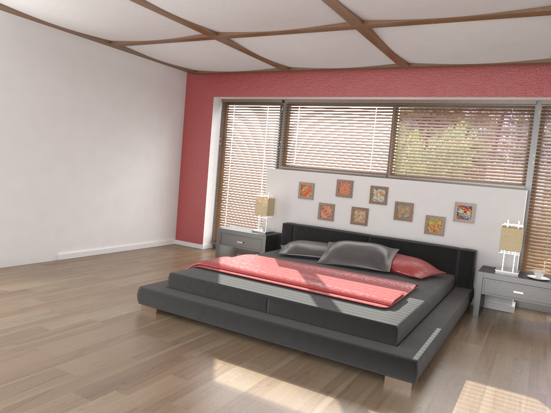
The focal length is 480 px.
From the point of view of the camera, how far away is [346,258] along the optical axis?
4607 millimetres

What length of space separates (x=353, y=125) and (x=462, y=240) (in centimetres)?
188

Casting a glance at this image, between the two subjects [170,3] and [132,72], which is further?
[132,72]

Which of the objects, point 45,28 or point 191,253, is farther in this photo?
point 191,253

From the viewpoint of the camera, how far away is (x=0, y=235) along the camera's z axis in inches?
183

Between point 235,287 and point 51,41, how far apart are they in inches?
132

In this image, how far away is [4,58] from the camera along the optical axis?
4.50 m

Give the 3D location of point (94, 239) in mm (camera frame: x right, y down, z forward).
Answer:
(-2138, 392, 5651)

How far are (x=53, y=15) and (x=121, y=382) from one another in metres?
3.18

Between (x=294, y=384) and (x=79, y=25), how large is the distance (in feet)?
11.7

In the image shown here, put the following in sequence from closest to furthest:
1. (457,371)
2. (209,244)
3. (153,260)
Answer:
(457,371) < (153,260) < (209,244)

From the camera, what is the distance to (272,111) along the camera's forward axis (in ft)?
20.7

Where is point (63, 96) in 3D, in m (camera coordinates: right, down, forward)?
(-2.26, -1.17, 5.08)

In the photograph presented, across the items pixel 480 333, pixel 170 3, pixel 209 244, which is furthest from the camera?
pixel 209 244

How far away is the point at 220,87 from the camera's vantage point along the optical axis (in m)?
6.43

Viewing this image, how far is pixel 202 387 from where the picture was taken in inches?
101

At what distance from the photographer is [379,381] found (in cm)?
283

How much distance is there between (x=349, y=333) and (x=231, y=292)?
0.94 metres

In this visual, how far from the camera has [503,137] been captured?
16.1 feet

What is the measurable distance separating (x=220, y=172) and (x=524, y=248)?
12.8 ft

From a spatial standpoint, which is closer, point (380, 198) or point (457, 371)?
point (457, 371)

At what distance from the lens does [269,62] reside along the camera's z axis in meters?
5.27

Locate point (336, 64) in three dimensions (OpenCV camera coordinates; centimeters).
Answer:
(63, -148, 496)
